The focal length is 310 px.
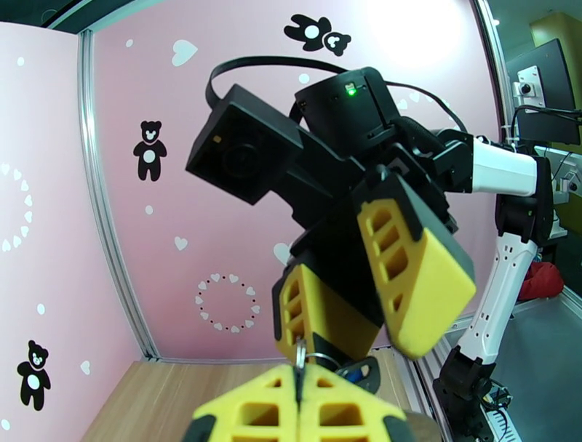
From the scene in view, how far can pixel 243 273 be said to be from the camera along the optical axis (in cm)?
71.3

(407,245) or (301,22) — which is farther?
(301,22)

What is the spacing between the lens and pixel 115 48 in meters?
0.589

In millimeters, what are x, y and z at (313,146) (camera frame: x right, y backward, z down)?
(8, -156, -43)

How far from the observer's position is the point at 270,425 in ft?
0.232

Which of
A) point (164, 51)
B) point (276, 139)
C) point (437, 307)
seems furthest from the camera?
point (164, 51)

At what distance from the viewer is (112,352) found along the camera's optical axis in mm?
633

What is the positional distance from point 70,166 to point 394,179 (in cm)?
78.4

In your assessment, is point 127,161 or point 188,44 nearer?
point 188,44

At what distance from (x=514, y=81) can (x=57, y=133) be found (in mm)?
1194

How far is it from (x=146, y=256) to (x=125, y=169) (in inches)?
9.24

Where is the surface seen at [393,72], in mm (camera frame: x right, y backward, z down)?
(208, -572, -338)

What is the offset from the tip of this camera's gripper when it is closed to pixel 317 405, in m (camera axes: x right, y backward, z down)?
(0.002, 0.024, -0.004)

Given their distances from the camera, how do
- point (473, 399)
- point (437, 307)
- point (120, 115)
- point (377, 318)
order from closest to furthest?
1. point (437, 307)
2. point (377, 318)
3. point (473, 399)
4. point (120, 115)

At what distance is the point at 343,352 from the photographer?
122mm

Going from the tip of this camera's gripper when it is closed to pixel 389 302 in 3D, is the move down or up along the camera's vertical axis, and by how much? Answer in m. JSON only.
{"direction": "up", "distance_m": 0.024}

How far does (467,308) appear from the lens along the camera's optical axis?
71.6 centimetres

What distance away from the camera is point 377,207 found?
4.95 inches

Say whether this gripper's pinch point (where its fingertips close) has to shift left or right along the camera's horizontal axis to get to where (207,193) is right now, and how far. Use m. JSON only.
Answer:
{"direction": "left", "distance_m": 0.208}

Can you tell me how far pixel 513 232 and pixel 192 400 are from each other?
2.265 feet

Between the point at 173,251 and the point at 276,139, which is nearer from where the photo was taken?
the point at 276,139

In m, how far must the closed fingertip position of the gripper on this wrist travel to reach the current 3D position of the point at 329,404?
0.024

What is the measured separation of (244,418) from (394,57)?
2.264 feet

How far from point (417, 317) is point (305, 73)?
2.039 feet

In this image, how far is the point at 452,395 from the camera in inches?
16.02

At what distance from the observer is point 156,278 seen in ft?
2.401

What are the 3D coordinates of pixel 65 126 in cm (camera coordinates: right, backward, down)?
(-60.0, -56.4, -26.4)
